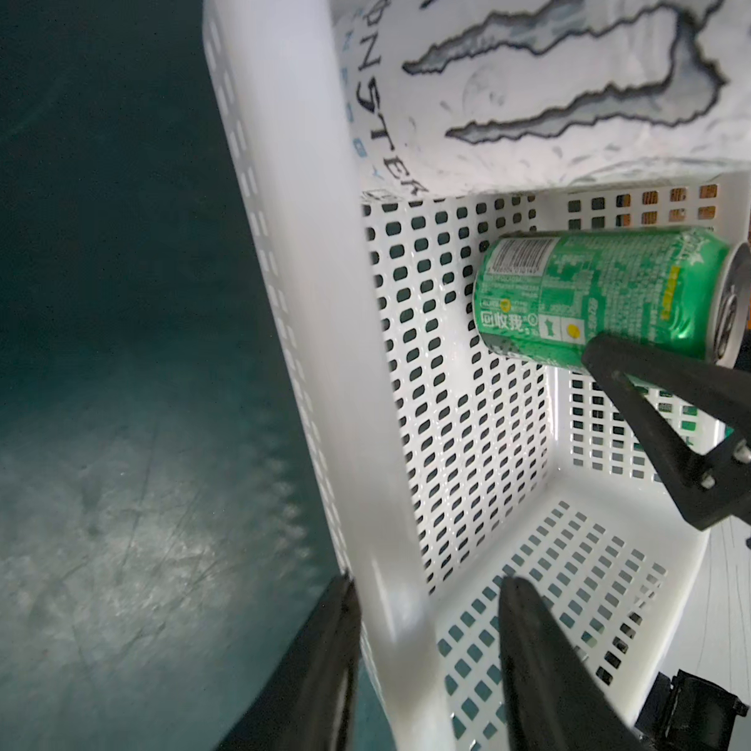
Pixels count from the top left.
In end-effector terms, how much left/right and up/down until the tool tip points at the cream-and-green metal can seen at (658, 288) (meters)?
right by 0.081, up by 0.042
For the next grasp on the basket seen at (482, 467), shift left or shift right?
right
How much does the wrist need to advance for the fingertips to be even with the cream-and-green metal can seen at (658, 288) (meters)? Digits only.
0.084
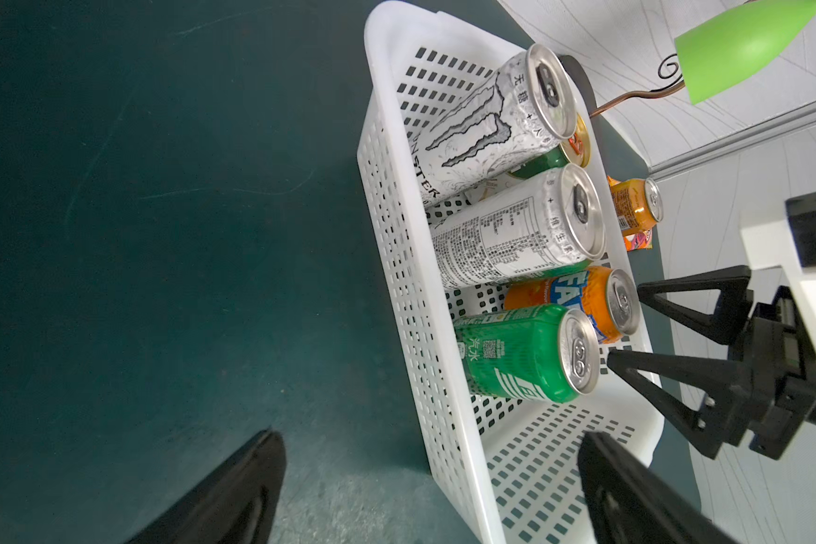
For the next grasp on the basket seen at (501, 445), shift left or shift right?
right
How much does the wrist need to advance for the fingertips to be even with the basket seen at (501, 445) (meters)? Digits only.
0.129
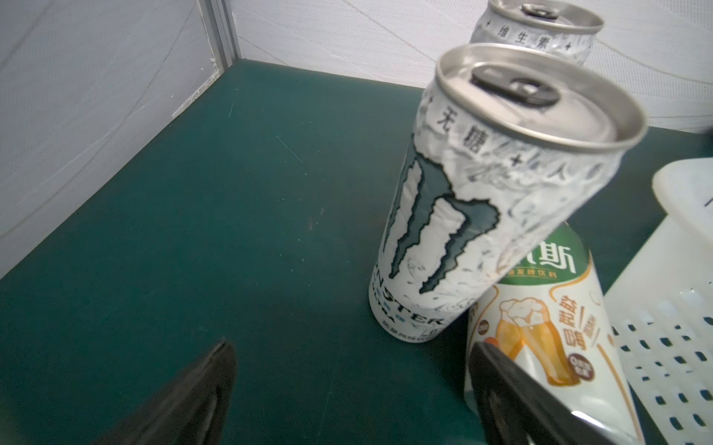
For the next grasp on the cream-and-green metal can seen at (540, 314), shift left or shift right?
right
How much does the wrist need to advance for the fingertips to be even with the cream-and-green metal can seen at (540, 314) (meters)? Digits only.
0.024
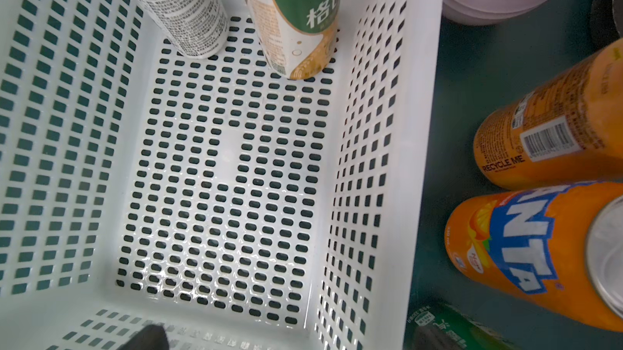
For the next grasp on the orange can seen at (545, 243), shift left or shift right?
right
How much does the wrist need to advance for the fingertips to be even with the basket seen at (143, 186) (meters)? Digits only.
0.166
